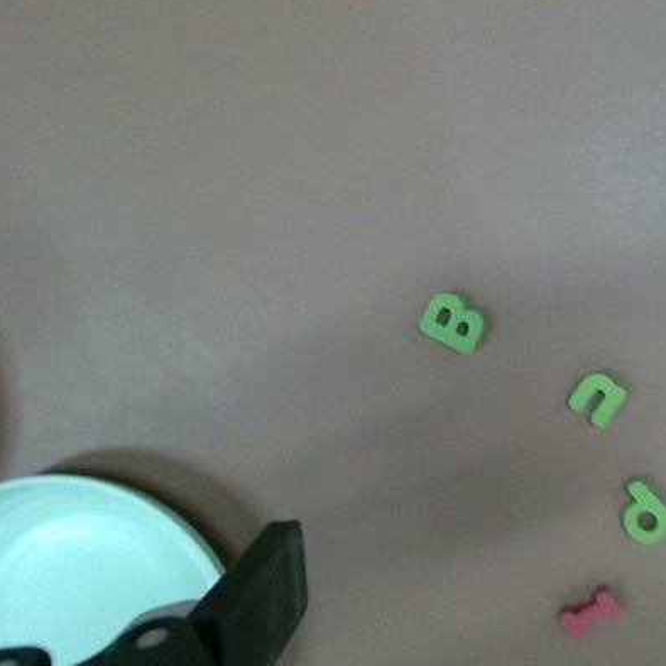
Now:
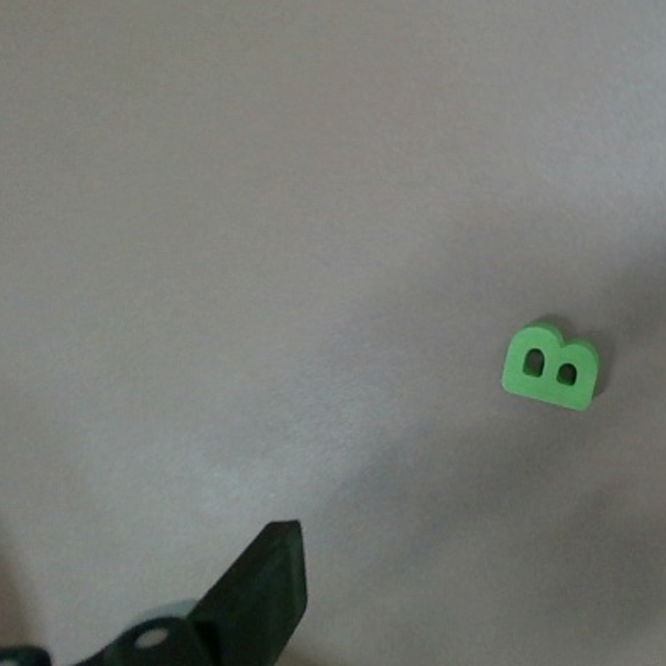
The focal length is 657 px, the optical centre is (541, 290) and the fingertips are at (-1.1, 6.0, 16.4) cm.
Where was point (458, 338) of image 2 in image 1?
[397, 290]
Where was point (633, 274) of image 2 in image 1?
[518, 277]
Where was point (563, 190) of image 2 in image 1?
[488, 214]
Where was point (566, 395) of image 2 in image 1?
[458, 342]
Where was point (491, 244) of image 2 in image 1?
[433, 235]
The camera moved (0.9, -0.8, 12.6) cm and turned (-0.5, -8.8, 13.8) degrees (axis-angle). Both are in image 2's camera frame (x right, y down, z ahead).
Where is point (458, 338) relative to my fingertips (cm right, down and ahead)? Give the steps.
Match in image 1: (397, 290)
Lens distortion: small
Without the rotation = (397, 290) rotated by (0.5, 8.8, -13.8) degrees = (503, 306)
Parallax in x = 503 - 458 = 45 px
Pixels from centre = 503 - 541 = -38 px
Depth = (focal length · move right - pixels from centre · move ahead) / parallax = (657 · 0.9 - (-38) · 12.6) / 45 = (591.3 - (-478.8)) / 45 = 1070.1 / 45 = 23.8 cm
Right of the camera = (x - centre x) · depth / focal length = (458 - 541) · 23.8 / 657 = -3.0 cm
Down from the camera = (y - centre y) · depth / focal length = (338 - 290) · 23.8 / 657 = 1.7 cm
From the fingertips = (right, down, depth) - fingertips = (-3.0, 1.7, 23.8) - (-1.1, 6.0, 16.4) = (-1.9, -4.3, 7.4) cm
Would the fingertips close on that exact spot? no
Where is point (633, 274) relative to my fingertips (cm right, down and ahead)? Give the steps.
Match in image 1: (518, 277)
Lens distortion: small, but the point shifts too little to triangulate reliably
Depth by eye ≈ 22.0 cm
Right of the camera = (x - centre x) · depth / focal length = (633 - 541) · 22.0 / 657 = 3.1 cm
Down from the camera = (y - centre y) · depth / focal length = (274 - 290) · 22.0 / 657 = -0.5 cm
From the fingertips = (right, down, depth) - fingertips = (3.1, -0.5, 22.0) - (-1.1, 6.0, 16.4) = (4.2, -6.5, 5.6) cm
Would the fingertips close on that exact spot? no
